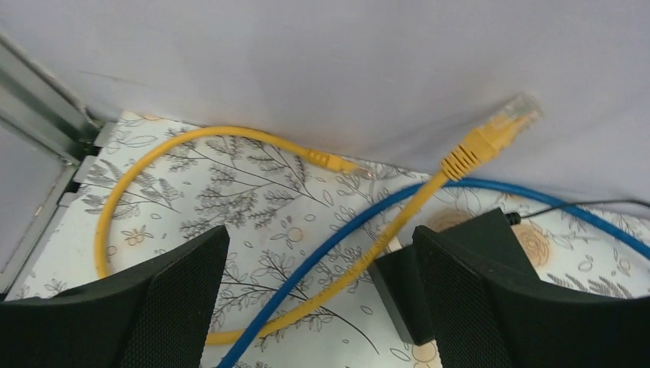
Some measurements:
What's the distance from my viewpoint to the point at <139, 277>? Answer: It's roughly 8.5 centimeters from the lens.
7 centimeters: is the wall at <306, 61> farther than that from the camera? Write 1 for yes and 0 for no. Answer: 1
Between the point at <253, 323> and the plug at <506, 121>, what's closest to the camera? Answer: The plug at <506, 121>, it seems.
The plug at <506, 121> from the wall at <306, 61>, distance? Answer: My estimate is 8.7 centimeters.
What is the depth value of the point at <254, 53>? Answer: Maybe 14.8 centimeters.
